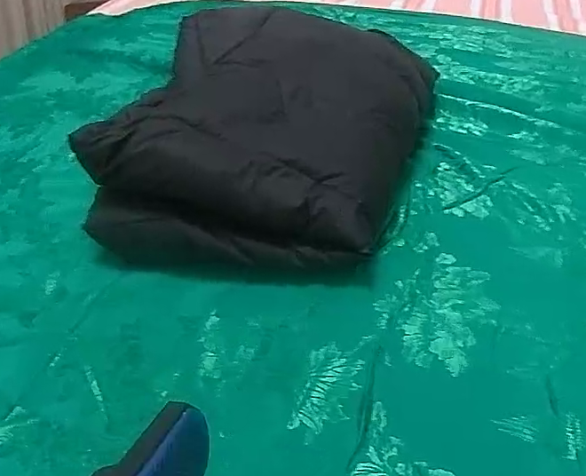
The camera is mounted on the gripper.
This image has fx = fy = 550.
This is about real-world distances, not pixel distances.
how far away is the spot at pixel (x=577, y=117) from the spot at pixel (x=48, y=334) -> I'd say 69.0cm.
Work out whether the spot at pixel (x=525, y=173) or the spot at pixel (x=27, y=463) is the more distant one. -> It's the spot at pixel (x=525, y=173).
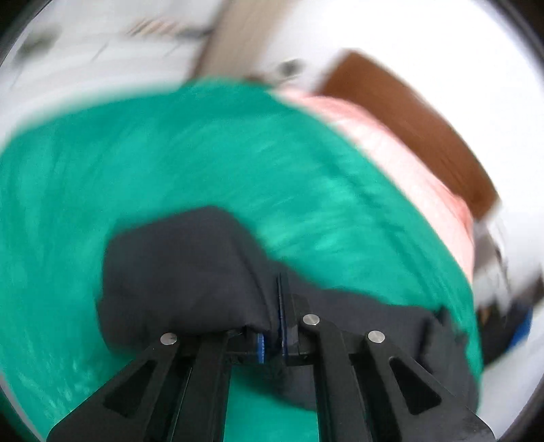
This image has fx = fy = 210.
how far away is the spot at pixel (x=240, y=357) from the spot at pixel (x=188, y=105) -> I'd say 49.4cm.
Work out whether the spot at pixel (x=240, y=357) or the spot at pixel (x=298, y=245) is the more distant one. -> It's the spot at pixel (x=298, y=245).
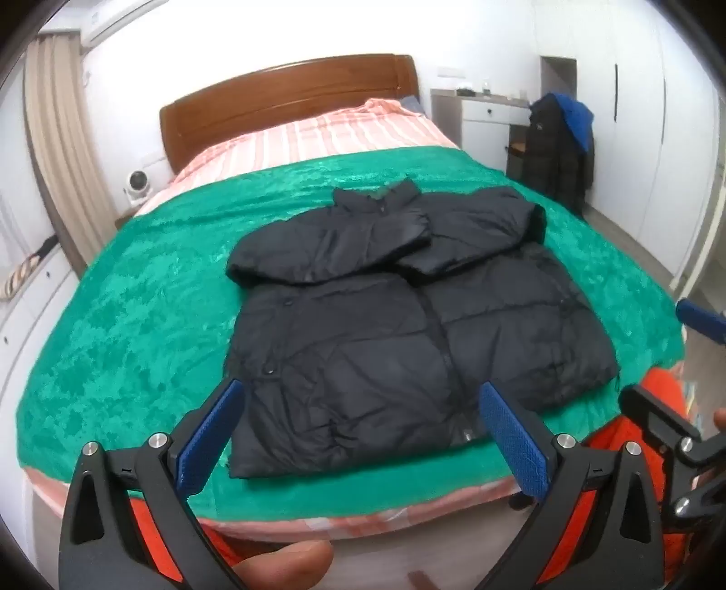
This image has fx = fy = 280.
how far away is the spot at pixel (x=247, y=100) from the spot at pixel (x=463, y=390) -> I'd say 210.9cm.
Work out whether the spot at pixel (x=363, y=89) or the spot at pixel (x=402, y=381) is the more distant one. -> It's the spot at pixel (x=363, y=89).
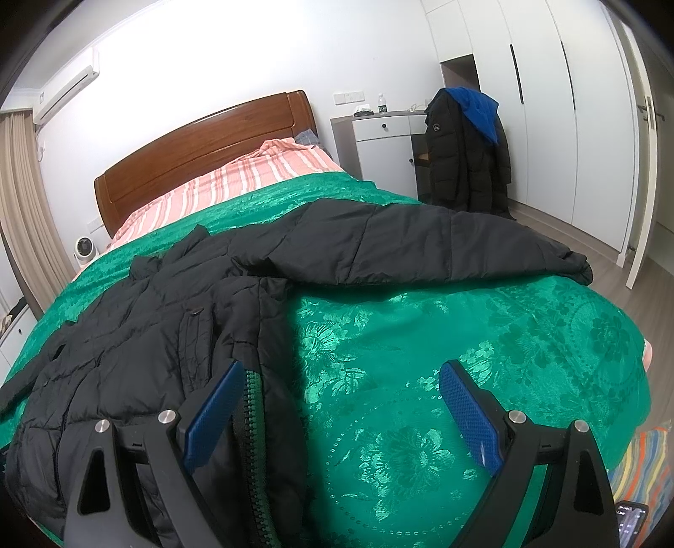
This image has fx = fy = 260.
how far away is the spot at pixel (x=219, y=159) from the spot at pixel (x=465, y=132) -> I'd say 170.9cm.
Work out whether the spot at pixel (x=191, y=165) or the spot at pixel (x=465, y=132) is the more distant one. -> It's the spot at pixel (x=191, y=165).
